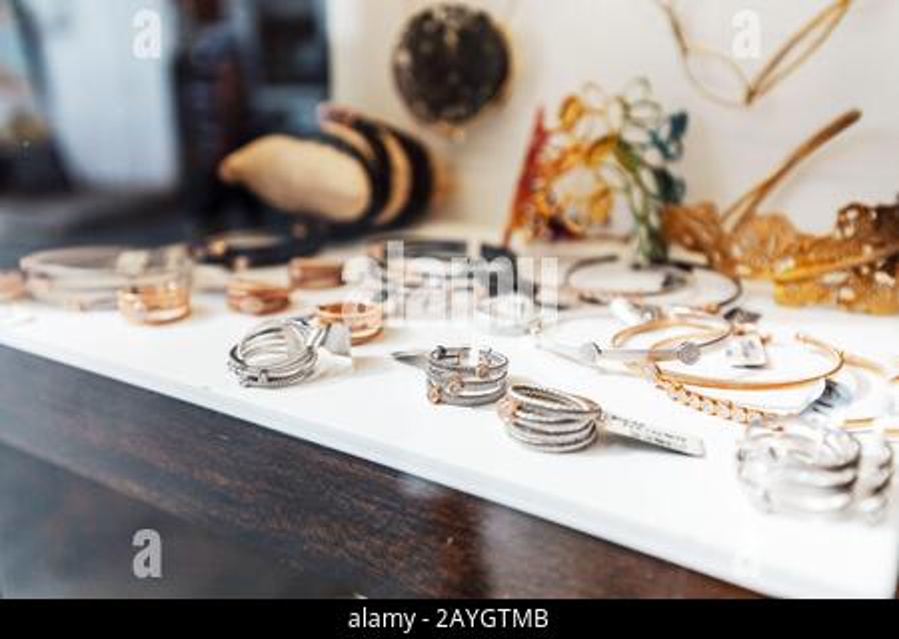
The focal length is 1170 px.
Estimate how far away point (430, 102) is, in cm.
49.6
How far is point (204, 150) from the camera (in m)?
0.487
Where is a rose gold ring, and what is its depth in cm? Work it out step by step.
Pixel: (154, 302)
Endpoints: (118, 306), (188, 300)
Apparent size = sqrt((188 - 118)^2 + (306 - 300)^2) = 70 px
True size: about 2.2 cm
Depth = focal length * true size / apparent size = 1170 * 2.2 / 70 = 36.8 cm
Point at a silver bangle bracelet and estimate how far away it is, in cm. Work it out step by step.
Pixel: (644, 354)
Endpoints: (538, 346), (732, 334)
Apparent size = sqrt((732 - 538)^2 + (346 - 334)^2) = 194 px
True size: about 5.6 cm
Depth = focal length * true size / apparent size = 1170 * 5.6 / 194 = 33.8 cm
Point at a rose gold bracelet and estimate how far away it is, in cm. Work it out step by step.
Pixel: (746, 384)
Endpoints: (616, 346), (842, 368)
Apparent size = sqrt((842 - 616)^2 + (368 - 346)^2) = 227 px
True size: about 6.5 cm
Depth = focal length * true size / apparent size = 1170 * 6.5 / 227 = 33.5 cm
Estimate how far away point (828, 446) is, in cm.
27.3
